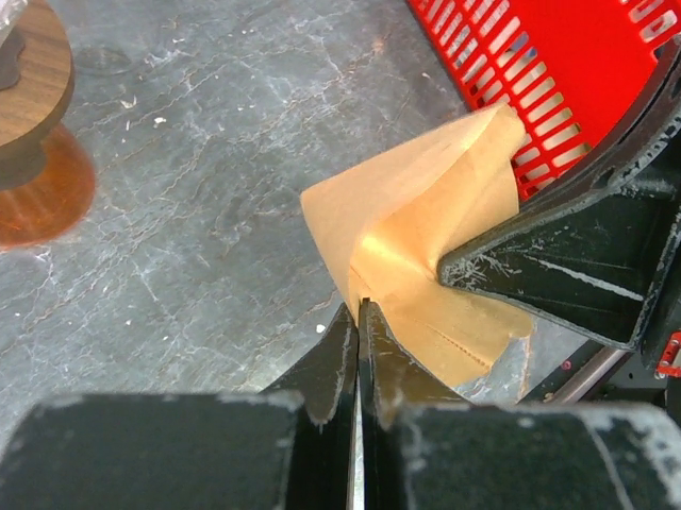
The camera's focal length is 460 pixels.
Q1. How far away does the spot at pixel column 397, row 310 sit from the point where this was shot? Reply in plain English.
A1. From where the picture was taken, the spot at pixel column 397, row 310 is about 18 cm away.

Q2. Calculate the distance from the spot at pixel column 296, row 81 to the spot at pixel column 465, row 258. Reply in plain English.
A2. The distance from the spot at pixel column 296, row 81 to the spot at pixel column 465, row 258 is 29 cm.

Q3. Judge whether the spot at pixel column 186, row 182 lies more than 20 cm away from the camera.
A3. yes

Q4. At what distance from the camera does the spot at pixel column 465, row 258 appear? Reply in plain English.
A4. The z-distance from the camera to the spot at pixel column 465, row 258 is 19 cm.

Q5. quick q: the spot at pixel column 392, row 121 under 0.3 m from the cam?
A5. no

